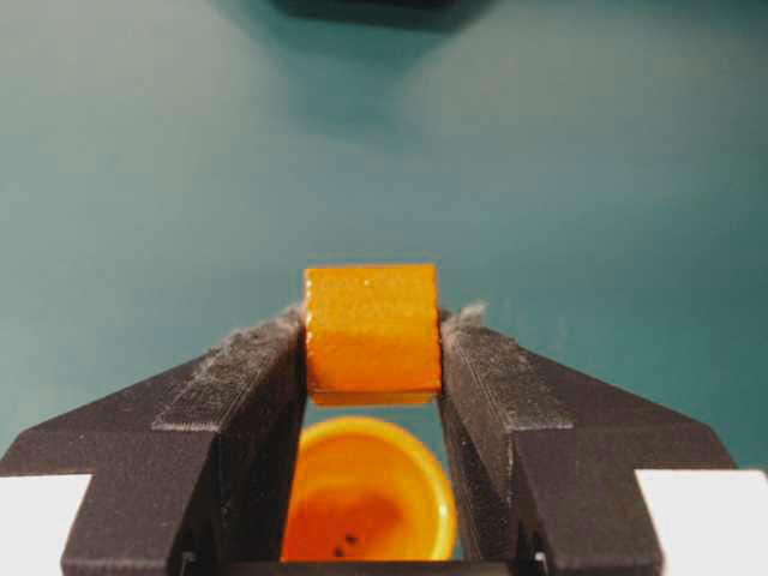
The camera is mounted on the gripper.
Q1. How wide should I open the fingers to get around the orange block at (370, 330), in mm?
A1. 26mm

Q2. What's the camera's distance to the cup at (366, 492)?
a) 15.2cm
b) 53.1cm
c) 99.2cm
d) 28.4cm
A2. d

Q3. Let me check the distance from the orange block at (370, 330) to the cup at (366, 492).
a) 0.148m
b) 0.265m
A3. a

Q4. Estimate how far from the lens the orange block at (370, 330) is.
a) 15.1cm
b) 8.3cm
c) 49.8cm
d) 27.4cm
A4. a

